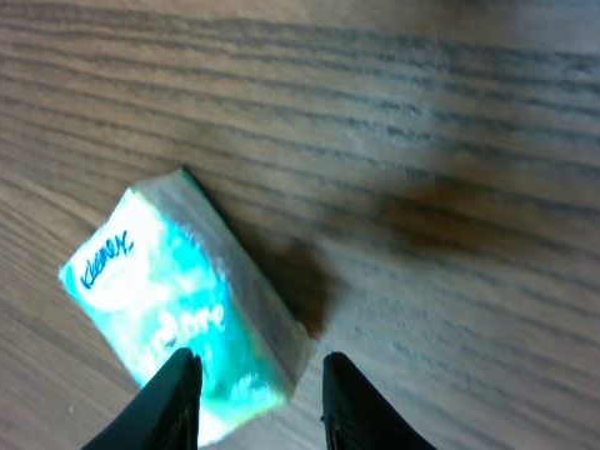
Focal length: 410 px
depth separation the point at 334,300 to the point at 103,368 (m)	0.052
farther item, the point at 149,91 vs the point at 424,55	point at 149,91
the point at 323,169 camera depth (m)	0.115
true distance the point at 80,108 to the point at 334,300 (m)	0.109
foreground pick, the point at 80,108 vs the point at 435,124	point at 435,124
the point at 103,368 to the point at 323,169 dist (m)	0.141
